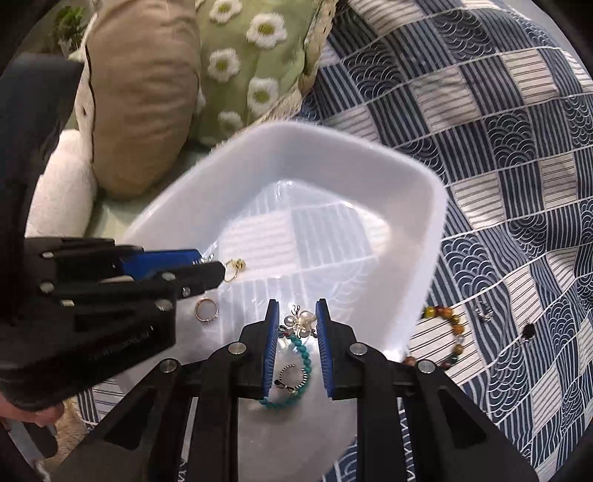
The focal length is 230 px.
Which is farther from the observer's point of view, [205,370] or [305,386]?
[305,386]

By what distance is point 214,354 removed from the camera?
72mm

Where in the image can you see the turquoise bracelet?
[305, 357]

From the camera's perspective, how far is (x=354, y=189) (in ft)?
0.76

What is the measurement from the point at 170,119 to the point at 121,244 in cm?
12.5

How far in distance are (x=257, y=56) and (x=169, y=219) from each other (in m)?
0.20

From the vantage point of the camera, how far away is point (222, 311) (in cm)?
18.3

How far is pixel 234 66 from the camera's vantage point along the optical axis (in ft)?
0.64

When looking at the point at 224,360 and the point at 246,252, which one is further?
the point at 246,252

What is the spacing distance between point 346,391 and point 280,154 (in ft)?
0.79

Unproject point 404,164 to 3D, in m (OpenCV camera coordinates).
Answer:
(0.102, -0.076, 0.185)

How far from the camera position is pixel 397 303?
0.389ft

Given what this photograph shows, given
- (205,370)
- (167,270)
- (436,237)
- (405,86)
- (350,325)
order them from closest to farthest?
(205,370), (167,270), (436,237), (350,325), (405,86)

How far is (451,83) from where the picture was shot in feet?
0.56

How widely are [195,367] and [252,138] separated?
0.22 meters

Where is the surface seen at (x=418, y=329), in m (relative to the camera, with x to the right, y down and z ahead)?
(0.106, 0.071, 0.165)

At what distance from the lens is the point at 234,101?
22.9 cm

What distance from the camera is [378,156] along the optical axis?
19.6 centimetres

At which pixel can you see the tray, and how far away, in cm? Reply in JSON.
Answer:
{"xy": [426, 207], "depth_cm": 16.2}
